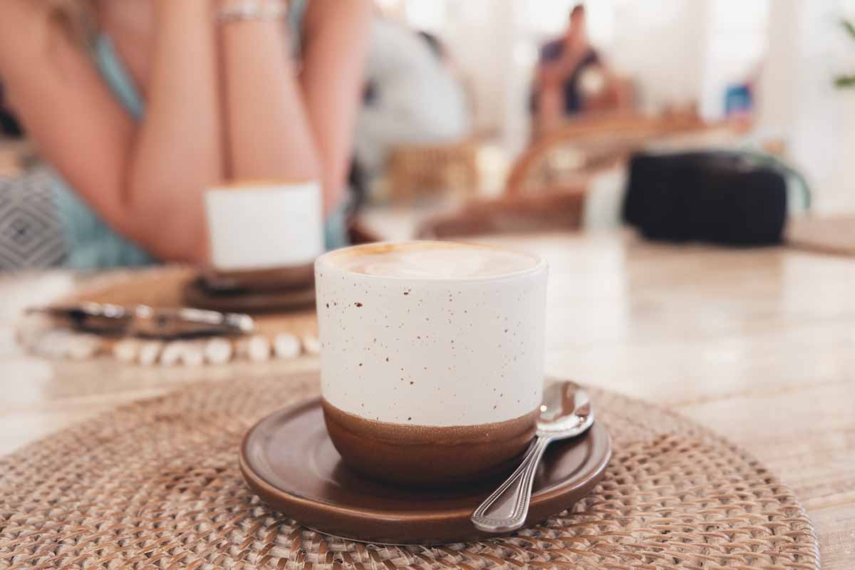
The distance between the lens and the black bag is one hundred six centimetres.
The white and brown ceramic mug at pixel column 431, row 358 has a depth from the camera of forty-two centimetres.
A string stretched from the white and brown ceramic mug at pixel column 431, row 358 to the brown ceramic saucer at pixel column 389, row 509 would measure six centimetres.
In this image, the depth of the brown ceramic saucer at pixel column 389, row 509 is roughly forty-one centimetres.
